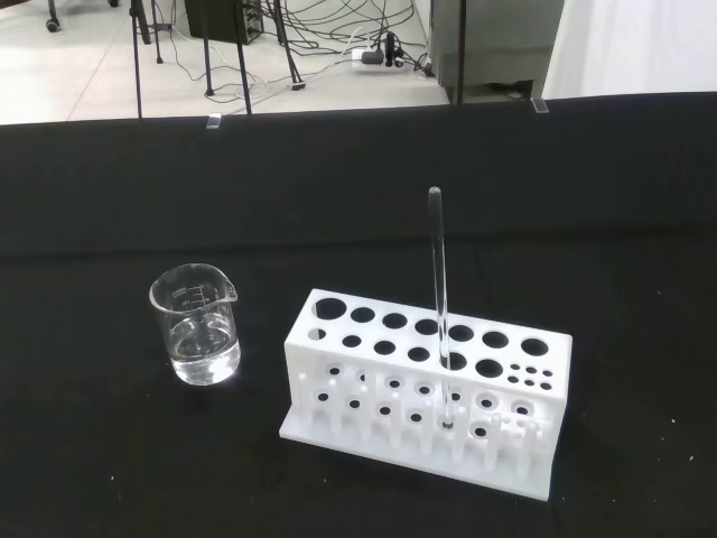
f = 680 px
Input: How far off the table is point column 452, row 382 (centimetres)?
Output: 8.1 cm
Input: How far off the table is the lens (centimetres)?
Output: 50.0 cm
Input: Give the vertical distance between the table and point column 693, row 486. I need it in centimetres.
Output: 0.0 cm
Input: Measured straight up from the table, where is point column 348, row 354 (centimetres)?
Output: 8.9 cm
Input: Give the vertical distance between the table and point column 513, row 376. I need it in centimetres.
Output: 8.7 cm
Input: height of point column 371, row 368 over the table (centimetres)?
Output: 7.7 cm
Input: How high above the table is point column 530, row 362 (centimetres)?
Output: 8.9 cm
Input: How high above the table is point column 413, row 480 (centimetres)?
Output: 0.0 cm
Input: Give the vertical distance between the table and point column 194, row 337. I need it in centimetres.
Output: 6.0 cm
